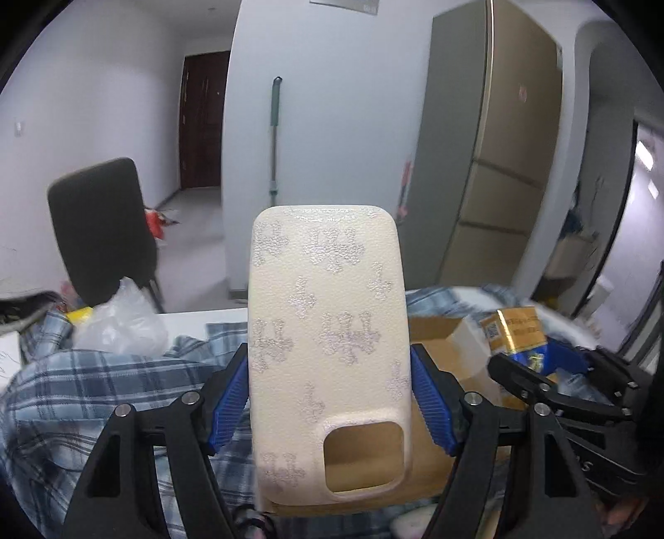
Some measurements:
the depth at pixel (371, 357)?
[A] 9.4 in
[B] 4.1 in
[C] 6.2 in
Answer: B
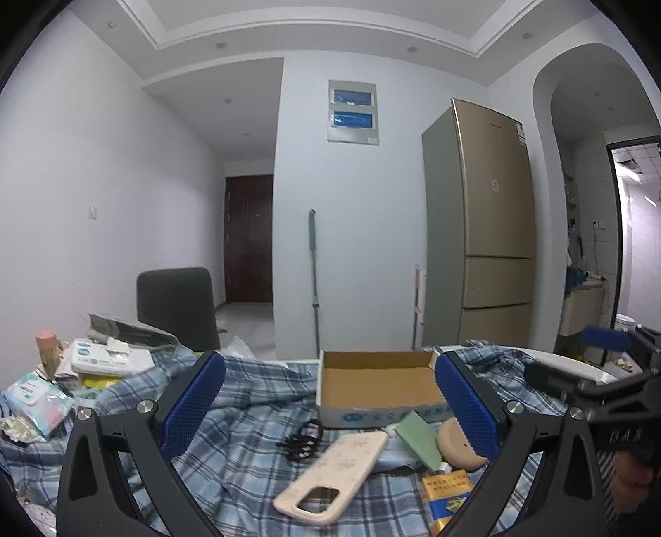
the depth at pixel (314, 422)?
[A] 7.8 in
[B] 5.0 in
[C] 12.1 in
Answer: C
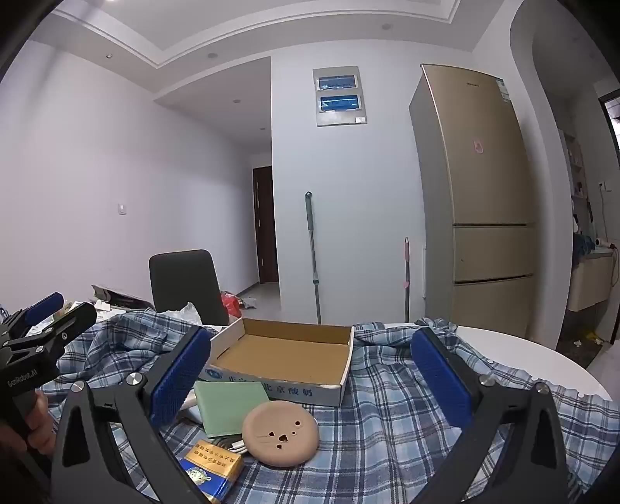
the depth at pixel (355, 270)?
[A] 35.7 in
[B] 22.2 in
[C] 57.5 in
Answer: C
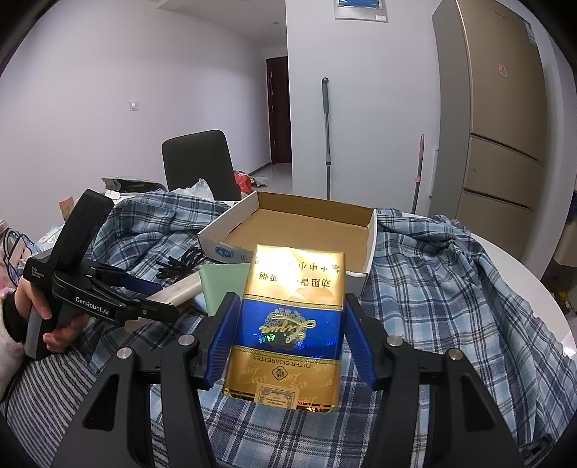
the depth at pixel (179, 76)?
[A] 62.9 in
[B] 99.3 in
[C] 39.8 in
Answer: A
